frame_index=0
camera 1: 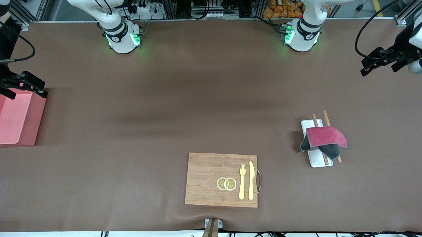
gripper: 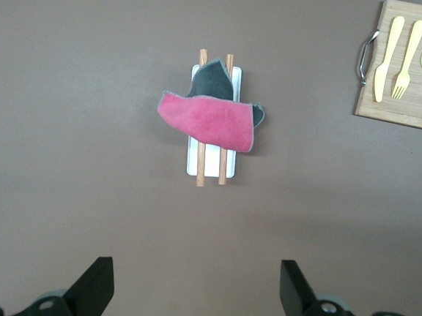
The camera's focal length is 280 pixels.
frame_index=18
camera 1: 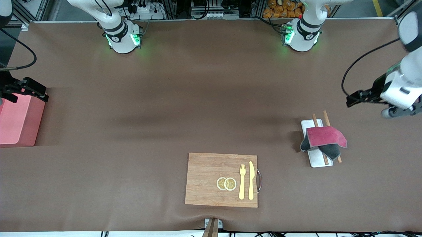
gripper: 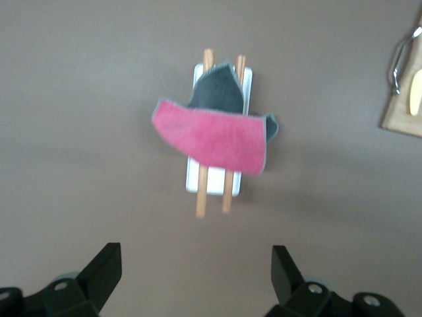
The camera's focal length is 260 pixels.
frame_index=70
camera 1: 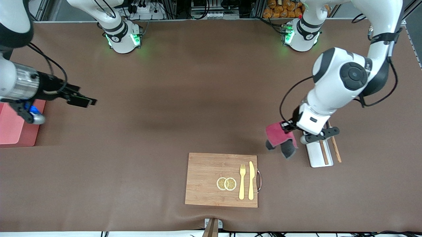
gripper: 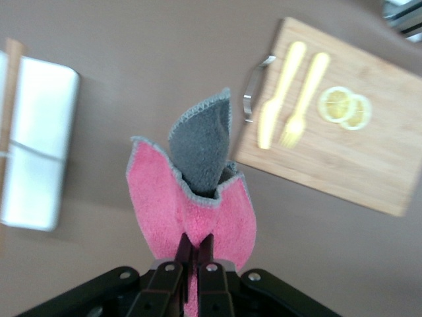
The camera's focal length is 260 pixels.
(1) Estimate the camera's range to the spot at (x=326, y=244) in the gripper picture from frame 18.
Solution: From the lens, the spot at (x=326, y=244) in the gripper picture from frame 18 is about 52.9 cm away.
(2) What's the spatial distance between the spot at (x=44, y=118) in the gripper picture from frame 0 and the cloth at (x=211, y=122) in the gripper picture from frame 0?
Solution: A string stretched from the spot at (x=44, y=118) in the gripper picture from frame 0 to the cloth at (x=211, y=122) in the gripper picture from frame 0 would measure 41.1 cm.
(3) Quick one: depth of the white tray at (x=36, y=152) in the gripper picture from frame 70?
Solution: From the lens, the white tray at (x=36, y=152) in the gripper picture from frame 70 is about 36.9 cm away.
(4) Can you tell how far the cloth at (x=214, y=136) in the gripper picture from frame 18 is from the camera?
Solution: As far as I can tell, the cloth at (x=214, y=136) in the gripper picture from frame 18 is 36.0 cm from the camera.
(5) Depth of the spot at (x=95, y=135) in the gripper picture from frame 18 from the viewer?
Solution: The spot at (x=95, y=135) in the gripper picture from frame 18 sits 50.6 cm from the camera.
